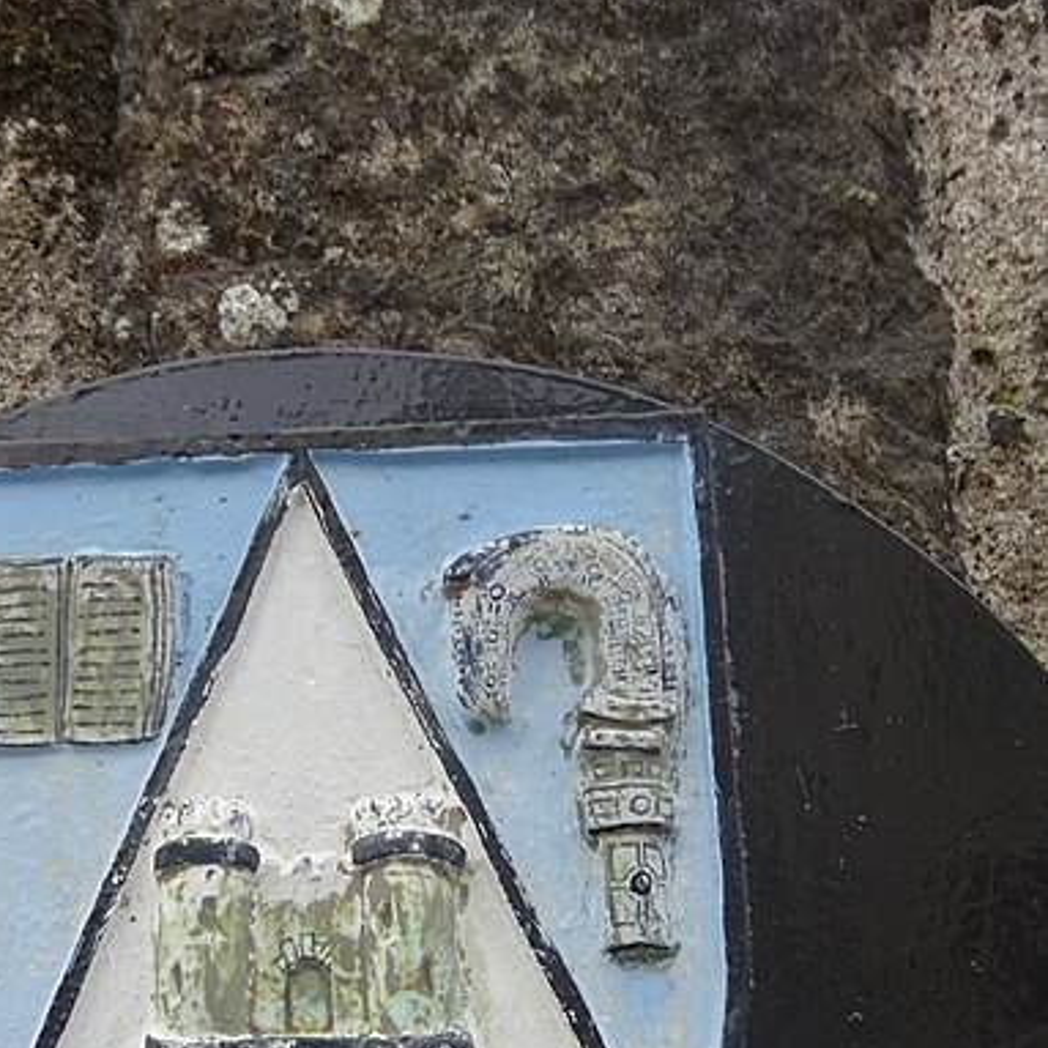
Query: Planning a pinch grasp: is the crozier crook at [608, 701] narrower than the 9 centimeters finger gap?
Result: yes
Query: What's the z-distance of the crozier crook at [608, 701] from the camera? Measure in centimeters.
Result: About 92.9 centimeters from the camera.
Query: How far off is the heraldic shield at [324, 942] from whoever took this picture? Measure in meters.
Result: That's 0.922 meters.
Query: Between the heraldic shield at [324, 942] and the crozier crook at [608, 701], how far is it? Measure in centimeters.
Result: Looks like 11.4 centimeters.
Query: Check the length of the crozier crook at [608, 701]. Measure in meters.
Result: Around 0.137 meters long.
